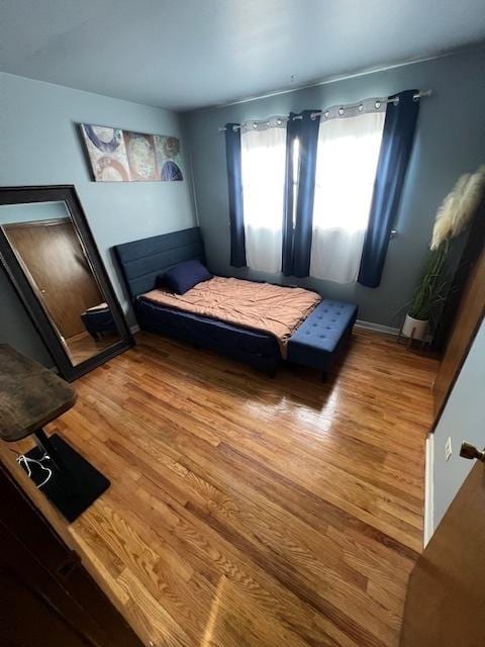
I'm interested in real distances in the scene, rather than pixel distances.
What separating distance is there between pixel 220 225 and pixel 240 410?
262 cm

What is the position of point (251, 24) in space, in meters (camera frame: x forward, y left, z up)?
(1.53, -0.05, 1.74)

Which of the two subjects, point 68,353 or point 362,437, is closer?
point 362,437

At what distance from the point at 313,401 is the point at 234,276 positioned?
7.50 feet

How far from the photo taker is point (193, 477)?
1.61m

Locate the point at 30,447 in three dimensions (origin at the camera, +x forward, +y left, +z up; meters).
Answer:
(1.86, 1.51, -0.88)

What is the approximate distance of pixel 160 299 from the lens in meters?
3.00

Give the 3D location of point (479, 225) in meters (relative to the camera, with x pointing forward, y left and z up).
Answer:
(2.14, -1.94, 0.80)

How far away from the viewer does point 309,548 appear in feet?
4.21

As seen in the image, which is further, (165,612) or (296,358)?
(296,358)

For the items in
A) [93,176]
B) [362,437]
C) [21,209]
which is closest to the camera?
[362,437]

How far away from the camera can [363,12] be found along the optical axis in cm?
145

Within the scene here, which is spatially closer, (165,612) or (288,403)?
(165,612)

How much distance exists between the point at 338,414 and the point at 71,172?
3154mm

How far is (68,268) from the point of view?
2.45m

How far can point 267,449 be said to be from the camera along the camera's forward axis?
5.78ft

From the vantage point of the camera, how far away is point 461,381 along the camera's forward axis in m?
1.44

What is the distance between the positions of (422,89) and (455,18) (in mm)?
621

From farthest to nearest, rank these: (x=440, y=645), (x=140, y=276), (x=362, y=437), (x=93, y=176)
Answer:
(x=140, y=276), (x=93, y=176), (x=362, y=437), (x=440, y=645)

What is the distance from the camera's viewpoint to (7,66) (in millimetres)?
1819

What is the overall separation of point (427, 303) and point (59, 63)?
3.48 meters

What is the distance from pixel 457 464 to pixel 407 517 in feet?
1.55

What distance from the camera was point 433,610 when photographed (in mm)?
764
